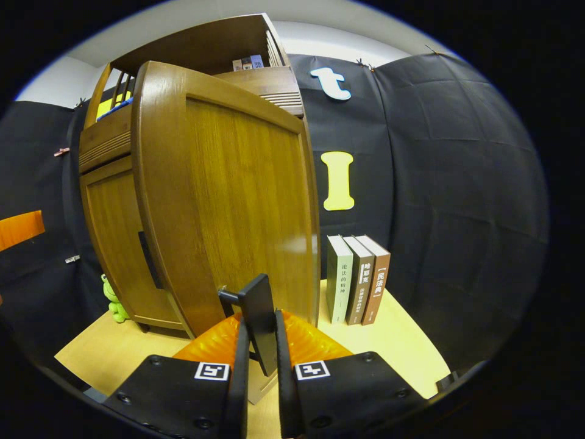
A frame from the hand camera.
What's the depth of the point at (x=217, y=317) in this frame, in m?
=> 0.105 m.
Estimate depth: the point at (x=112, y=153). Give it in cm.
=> 17.7 cm.
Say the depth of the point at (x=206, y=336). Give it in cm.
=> 8.2 cm.
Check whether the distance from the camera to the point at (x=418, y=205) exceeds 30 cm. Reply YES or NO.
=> YES.
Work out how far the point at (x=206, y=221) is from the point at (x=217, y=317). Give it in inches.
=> 2.9 in.
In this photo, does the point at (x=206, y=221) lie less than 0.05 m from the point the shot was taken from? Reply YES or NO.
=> NO.
